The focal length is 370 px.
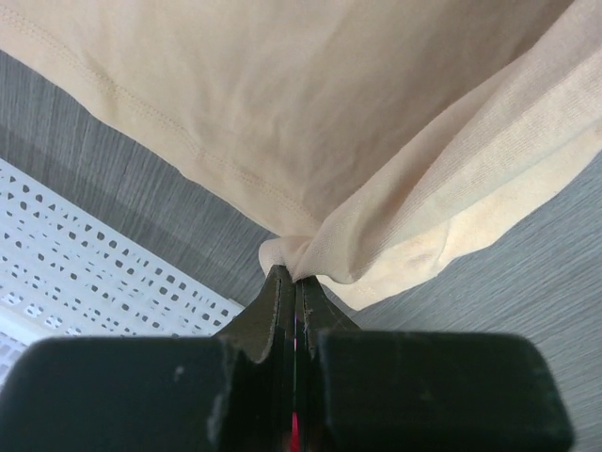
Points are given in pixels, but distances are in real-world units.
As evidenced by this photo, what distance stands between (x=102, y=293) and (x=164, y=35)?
214 mm

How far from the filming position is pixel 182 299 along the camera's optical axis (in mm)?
278

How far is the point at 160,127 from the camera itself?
206mm

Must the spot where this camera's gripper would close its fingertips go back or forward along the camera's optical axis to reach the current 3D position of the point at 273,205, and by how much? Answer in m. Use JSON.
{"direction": "forward", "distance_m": 0.072}

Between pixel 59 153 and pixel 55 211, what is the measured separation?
44 millimetres

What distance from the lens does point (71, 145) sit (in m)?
0.229

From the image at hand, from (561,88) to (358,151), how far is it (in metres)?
0.090

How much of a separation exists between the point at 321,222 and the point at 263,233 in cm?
3.9

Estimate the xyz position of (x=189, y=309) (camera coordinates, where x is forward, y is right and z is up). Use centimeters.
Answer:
(28.2, -8.6, -6.2)

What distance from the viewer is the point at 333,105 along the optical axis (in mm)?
181

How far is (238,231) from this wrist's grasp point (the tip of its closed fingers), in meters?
0.099

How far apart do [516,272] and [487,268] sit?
0.016m

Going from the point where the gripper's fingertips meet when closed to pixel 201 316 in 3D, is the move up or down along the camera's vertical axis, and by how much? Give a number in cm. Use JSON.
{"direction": "down", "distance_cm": 5.0}

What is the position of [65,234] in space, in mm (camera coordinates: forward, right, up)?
(264, -171, -4)

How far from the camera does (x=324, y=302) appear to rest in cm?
10.0

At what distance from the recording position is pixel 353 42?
163mm

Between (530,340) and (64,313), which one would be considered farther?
(64,313)

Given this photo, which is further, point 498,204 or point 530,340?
point 530,340

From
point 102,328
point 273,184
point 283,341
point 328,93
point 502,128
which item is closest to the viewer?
point 283,341

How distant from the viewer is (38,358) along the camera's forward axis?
3.3 centimetres

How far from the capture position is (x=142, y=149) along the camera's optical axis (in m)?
0.220

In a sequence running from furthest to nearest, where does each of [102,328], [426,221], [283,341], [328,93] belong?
[102,328]
[328,93]
[426,221]
[283,341]

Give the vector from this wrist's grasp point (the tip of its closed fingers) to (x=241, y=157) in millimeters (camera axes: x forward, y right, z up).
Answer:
(58, -31, 58)

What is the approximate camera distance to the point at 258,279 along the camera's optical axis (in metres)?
0.260

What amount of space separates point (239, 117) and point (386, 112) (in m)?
0.075

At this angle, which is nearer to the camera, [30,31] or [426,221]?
[426,221]

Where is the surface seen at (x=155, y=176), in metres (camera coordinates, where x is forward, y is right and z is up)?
(0.228, -0.091, 0.032)
